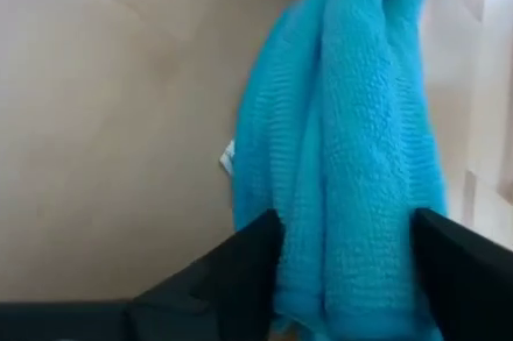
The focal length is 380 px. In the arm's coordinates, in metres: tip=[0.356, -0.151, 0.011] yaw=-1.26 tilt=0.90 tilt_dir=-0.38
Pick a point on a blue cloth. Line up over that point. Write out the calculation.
Blue cloth: at (336, 158)
Where the gripper would land: (344, 226)
Gap right in the image ≈ -0.014 m
Gap up in the image ≈ 0.014 m
Image right, in the arm's axes = (cos(yaw), sin(yaw)) = (cos(-1.26), sin(-1.26)) = (0.306, -0.952)
Image up, in the arm's axes = (-sin(yaw), cos(yaw)) = (0.952, 0.306)
Move = gap right · image right + gap up · image up = -0.014 · (0.306, -0.952) + 0.014 · (0.952, 0.306) = (0.009, 0.018) m
Target = tip + move = (0.356, -0.151) + (0.009, 0.018) = (0.365, -0.133) m
Distance to move = √(0.009² + 0.018²) = 0.02012 m
Lined up to begin with (within 0.02 m)? 0.02012 ≥ 0.02, so no
